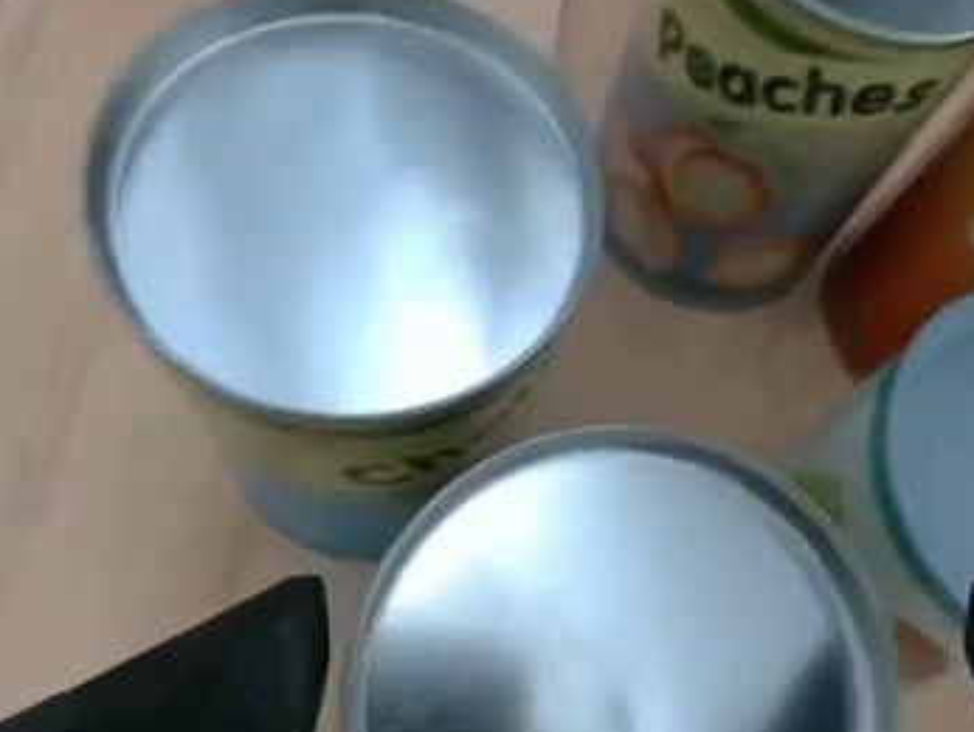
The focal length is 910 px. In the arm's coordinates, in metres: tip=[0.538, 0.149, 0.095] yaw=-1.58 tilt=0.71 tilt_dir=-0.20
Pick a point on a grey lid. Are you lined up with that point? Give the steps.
Grey lid: at (623, 671)
Where the gripper would land if lowered straight down: (660, 612)
Error right in the picture: about -0.004 m
Error up in the picture: about -0.007 m
Picture right, in the arm's axes = (cos(yaw), sin(yaw)) = (cos(-1.58), sin(-1.58)) = (-0.009, -1.000)
Picture up, in the arm's axes = (-sin(yaw), cos(yaw)) = (1.000, -0.009)
Move = error right * picture right + error up * picture up = -0.004 * (-0.009, -1.000) + (-0.007) * (1.000, -0.009) = (-0.007, 0.004) m
New position = tip + move = (0.538, 0.149) + (-0.007, 0.004) = (0.531, 0.153) m
Length of the move = sqrt((-0.007)^2 + 0.004^2) = 0.008 m
Lined up (within 0.02 m)? 0.008 < 0.02, so yes
